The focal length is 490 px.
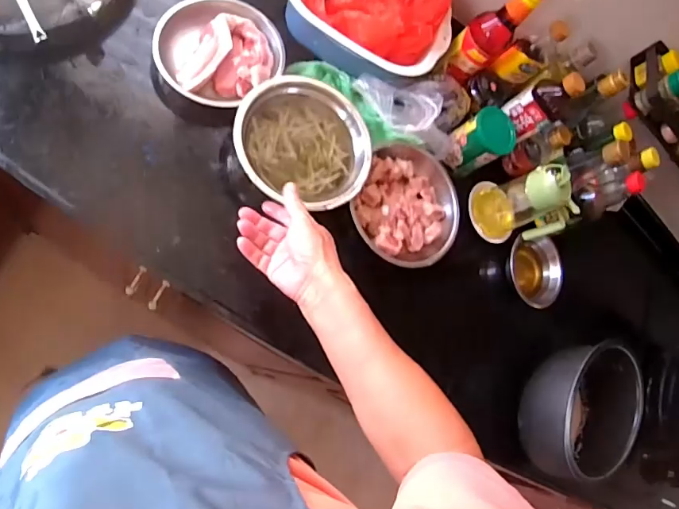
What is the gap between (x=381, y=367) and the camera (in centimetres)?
47.9

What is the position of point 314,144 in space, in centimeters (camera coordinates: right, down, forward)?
(-3.3, -15.5, 67.8)

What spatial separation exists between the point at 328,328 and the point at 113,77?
0.461 metres

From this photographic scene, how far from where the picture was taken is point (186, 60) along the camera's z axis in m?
0.626

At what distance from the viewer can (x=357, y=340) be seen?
491mm

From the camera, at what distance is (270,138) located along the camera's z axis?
25.63 inches

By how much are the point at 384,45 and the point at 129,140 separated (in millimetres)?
384

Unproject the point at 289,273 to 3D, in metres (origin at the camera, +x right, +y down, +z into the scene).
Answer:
(-0.055, 0.021, 0.536)

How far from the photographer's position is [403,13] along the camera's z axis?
0.668 metres

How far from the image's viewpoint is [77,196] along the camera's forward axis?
55.8cm

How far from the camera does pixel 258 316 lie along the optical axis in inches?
25.09

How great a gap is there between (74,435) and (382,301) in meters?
0.503

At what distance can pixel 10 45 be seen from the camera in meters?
0.538

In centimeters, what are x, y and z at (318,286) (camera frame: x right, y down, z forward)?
(-2.1, 3.4, 50.8)

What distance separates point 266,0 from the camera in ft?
2.659
